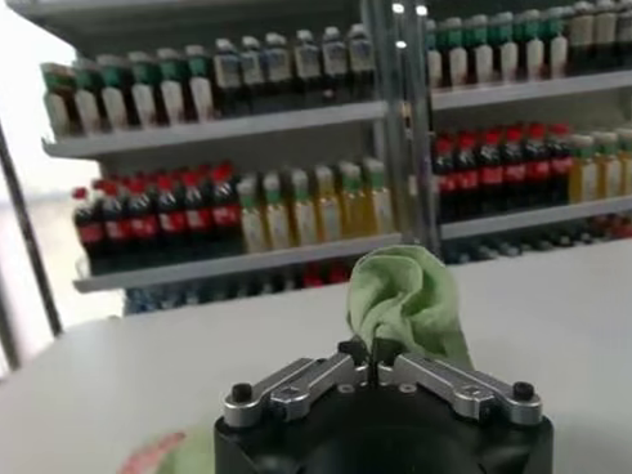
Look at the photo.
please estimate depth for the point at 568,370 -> about 36.5 cm
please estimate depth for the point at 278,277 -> about 138.1 cm
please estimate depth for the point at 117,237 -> about 115.7 cm
